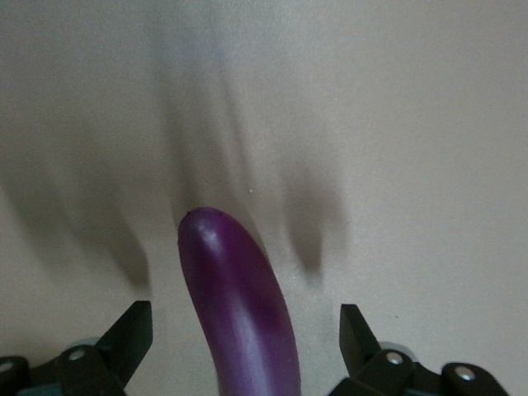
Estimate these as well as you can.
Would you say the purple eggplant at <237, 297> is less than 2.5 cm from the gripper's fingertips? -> No.
